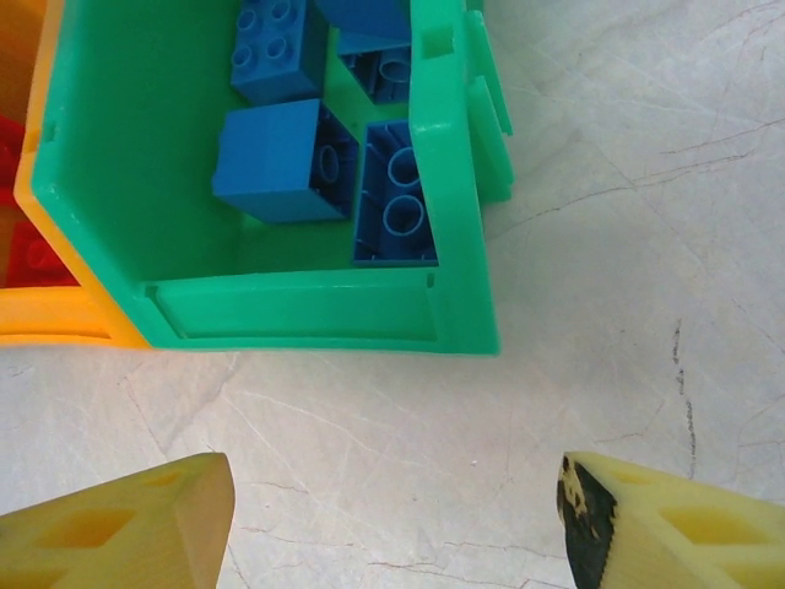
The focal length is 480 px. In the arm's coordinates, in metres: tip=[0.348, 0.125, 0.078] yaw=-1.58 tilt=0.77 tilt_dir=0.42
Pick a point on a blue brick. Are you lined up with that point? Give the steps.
Blue brick: pixel (377, 60)
Where the gripper would land, going straight down: (472, 451)
Gap right in the picture ~ -0.021 m
Gap up in the picture ~ 0.131 m
Picture right, in the arm's axes = (cos(yaw), sin(yaw)) = (cos(-1.58), sin(-1.58)) = (-0.009, -1.000)
Picture up, in the arm's axes = (-sin(yaw), cos(yaw)) = (1.000, -0.009)
Move = gap right * picture right + gap up * picture up = -0.021 * (-0.009, -1.000) + 0.131 * (1.000, -0.009) = (0.131, 0.020) m
Goal = tip + move = (0.348, 0.125) + (0.131, 0.020) = (0.479, 0.145) m
Distance to move = sqrt(0.131**2 + 0.020**2) = 0.133 m
Lined up (within 0.02 m)? 0.133 >= 0.02, so no
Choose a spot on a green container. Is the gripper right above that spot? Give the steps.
Green container: pixel (113, 119)
Where the gripper would land, going straight down: (472, 451)
Gap right in the picture ~ -0.088 m
Gap up in the picture ~ 0.098 m
Picture right, in the arm's axes = (cos(yaw), sin(yaw)) = (cos(-1.58), sin(-1.58)) = (-0.009, -1.000)
Picture up, in the arm's axes = (-sin(yaw), cos(yaw)) = (1.000, -0.009)
Move = gap right * picture right + gap up * picture up = -0.088 * (-0.009, -1.000) + 0.098 * (1.000, -0.009) = (0.099, 0.087) m
Goal = tip + move = (0.348, 0.125) + (0.099, 0.087) = (0.447, 0.212) m
Distance to move = sqrt(0.099**2 + 0.087**2) = 0.132 m
Lined up (within 0.02 m)? 0.132 >= 0.02, so no
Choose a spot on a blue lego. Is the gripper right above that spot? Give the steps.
Blue lego: pixel (287, 156)
Where the gripper would land, going straight down: (472, 451)
Gap right in the picture ~ -0.048 m
Gap up in the picture ~ 0.094 m
Picture right, in the arm's axes = (cos(yaw), sin(yaw)) = (cos(-1.58), sin(-1.58)) = (-0.009, -1.000)
Picture up, in the arm's axes = (-sin(yaw), cos(yaw)) = (1.000, -0.009)
Move = gap right * picture right + gap up * picture up = -0.048 * (-0.009, -1.000) + 0.094 * (1.000, -0.009) = (0.094, 0.047) m
Goal = tip + move = (0.348, 0.125) + (0.094, 0.047) = (0.442, 0.172) m
Distance to move = sqrt(0.094**2 + 0.047**2) = 0.105 m
Lined up (within 0.02 m)? 0.105 >= 0.02, so no
